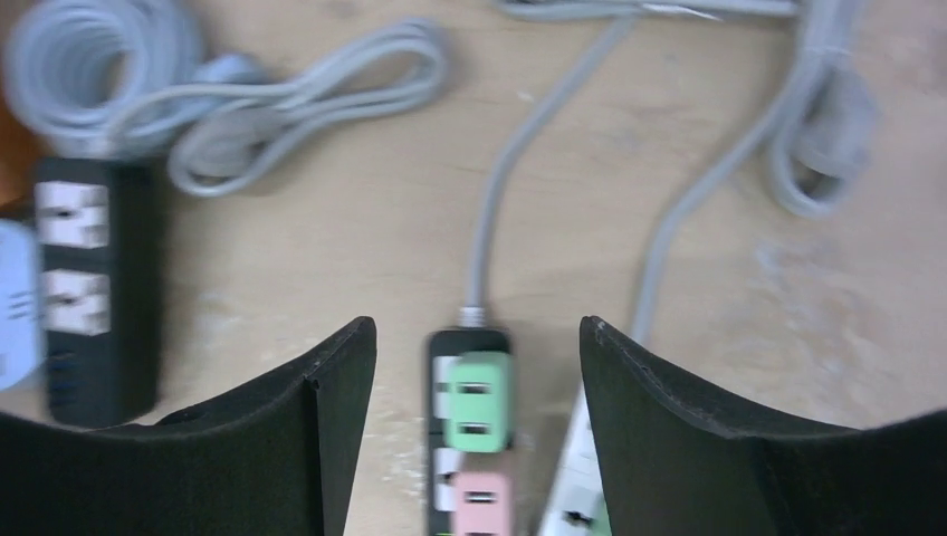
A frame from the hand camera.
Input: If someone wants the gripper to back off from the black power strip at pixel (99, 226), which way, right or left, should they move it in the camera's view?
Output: Right.
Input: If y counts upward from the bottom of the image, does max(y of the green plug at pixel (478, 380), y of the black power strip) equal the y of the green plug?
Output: No.
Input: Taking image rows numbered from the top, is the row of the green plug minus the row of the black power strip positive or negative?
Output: Positive.
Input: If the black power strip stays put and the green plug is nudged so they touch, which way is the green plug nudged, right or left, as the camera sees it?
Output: Left.
